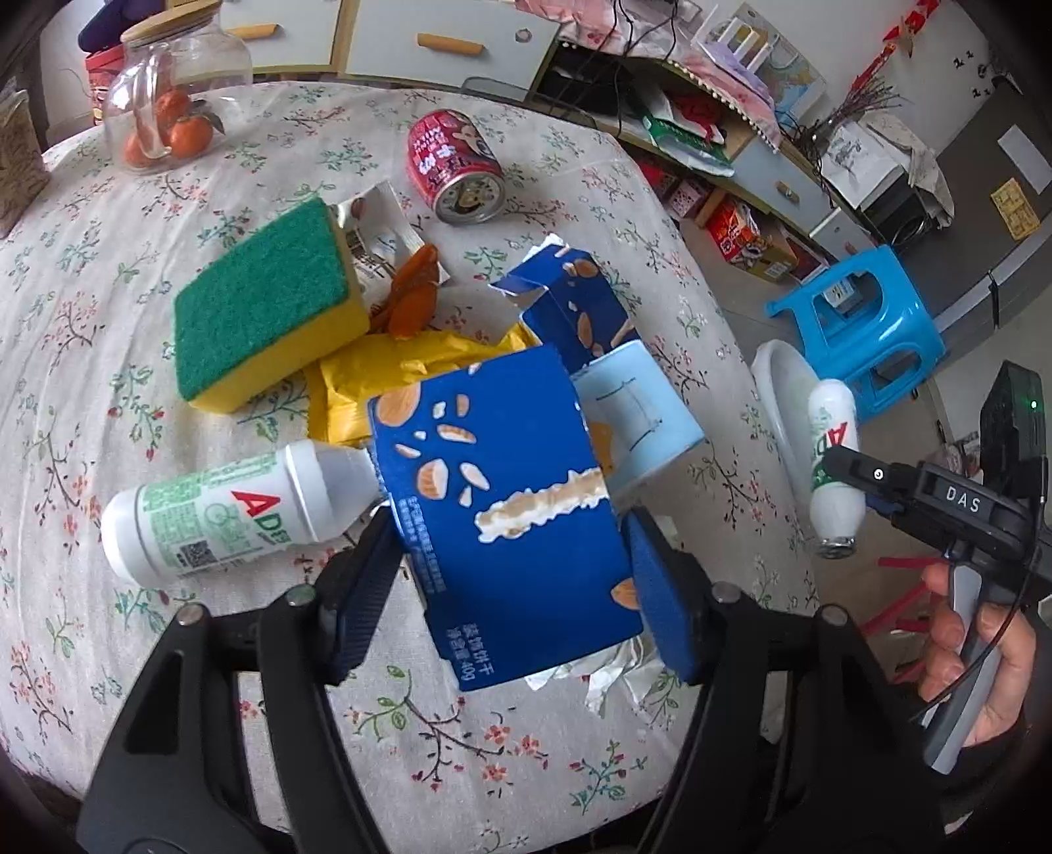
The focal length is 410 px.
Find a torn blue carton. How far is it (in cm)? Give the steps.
Location: (487, 466)
Edges: (407, 550), (605, 485)
Span in the image = √((605 - 407)² + (550 - 485)²) = 208 px
Physical span ≈ 5.6 cm
Depth = focal length · physical span / span in the image = 410 · 5.6 / 208 = 11.0 cm
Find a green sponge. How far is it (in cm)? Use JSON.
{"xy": [271, 307], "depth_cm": 12.4}
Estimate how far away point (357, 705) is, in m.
0.119
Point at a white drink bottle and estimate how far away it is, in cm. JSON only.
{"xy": [838, 505], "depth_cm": 16.2}
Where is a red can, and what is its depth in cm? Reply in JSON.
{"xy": [454, 170], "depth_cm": 20.3}
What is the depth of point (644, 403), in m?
0.142
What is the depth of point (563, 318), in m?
0.182
